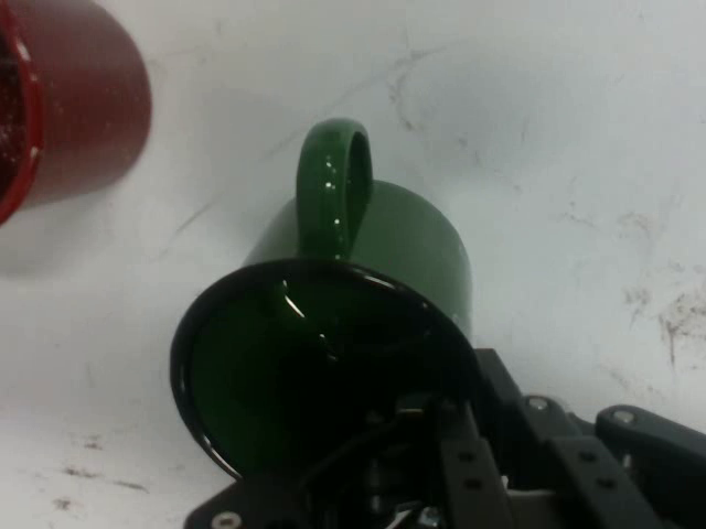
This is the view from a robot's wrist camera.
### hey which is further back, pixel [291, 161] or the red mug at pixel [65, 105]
pixel [291, 161]

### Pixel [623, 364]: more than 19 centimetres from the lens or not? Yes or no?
Yes.

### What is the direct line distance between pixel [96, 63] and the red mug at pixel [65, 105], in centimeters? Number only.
3.4

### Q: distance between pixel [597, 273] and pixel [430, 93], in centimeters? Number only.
10.6

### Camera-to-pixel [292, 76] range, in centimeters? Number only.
29.5

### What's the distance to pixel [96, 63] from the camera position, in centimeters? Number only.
26.7

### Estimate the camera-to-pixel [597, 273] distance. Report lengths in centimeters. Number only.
29.0

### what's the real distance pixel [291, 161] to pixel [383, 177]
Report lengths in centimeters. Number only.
4.3

